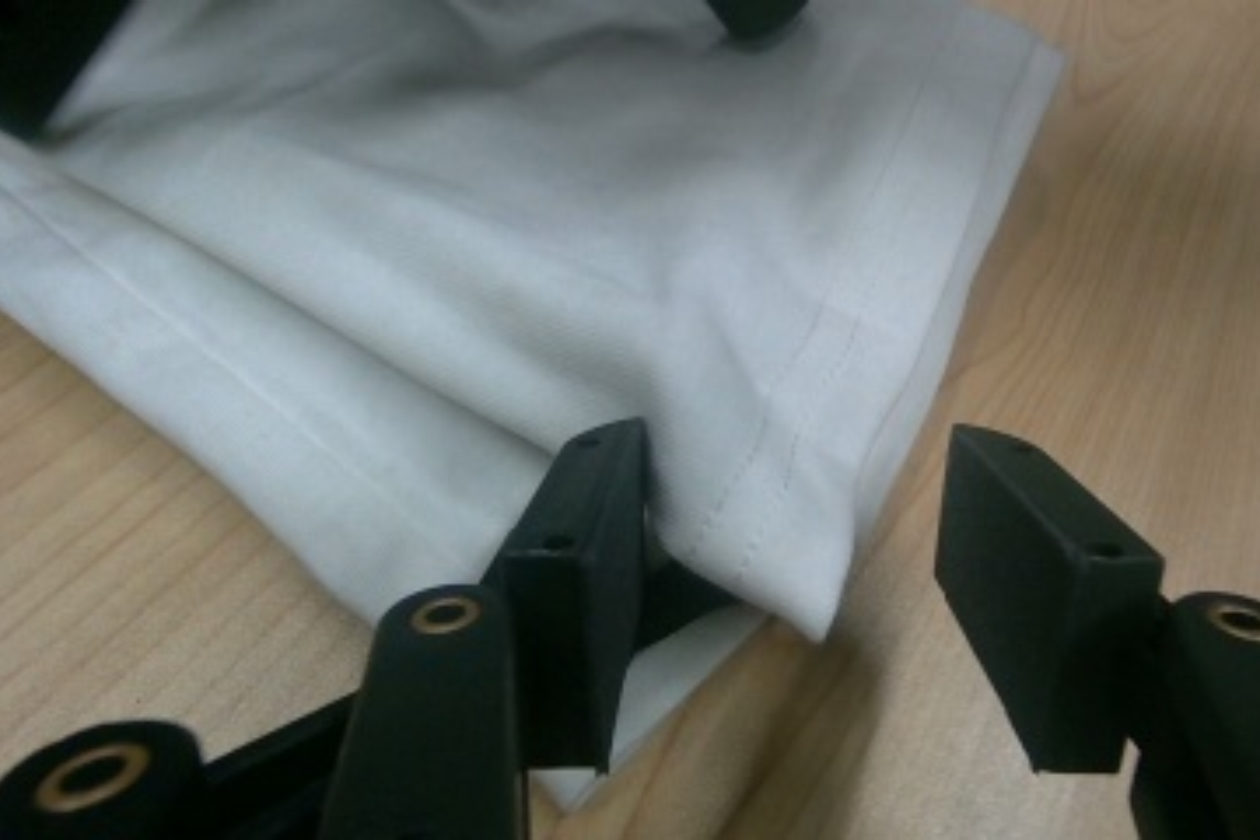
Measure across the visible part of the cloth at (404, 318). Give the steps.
True span ≈ 15.5 cm
Edges: (15, 318), (957, 318)
Apparent span = 957 - 15 = 942 px
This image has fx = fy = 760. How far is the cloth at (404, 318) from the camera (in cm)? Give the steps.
Distance = focal length · true span / apparent span = 760 · 15.5 / 942 = 12.5 cm
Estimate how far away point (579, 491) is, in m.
0.08
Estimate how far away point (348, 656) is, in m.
0.10
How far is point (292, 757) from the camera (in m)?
0.06
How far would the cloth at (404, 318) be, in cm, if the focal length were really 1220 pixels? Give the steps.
Distance = focal length · true span / apparent span = 1220 · 15.5 / 942 = 20.1 cm
